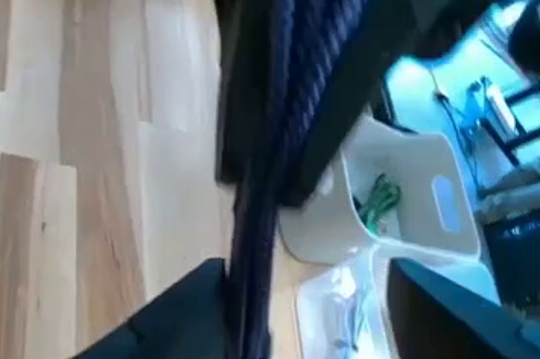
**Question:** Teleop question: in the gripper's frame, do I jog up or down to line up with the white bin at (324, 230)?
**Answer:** down

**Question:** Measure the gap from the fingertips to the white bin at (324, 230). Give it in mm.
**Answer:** ~265 millimeters

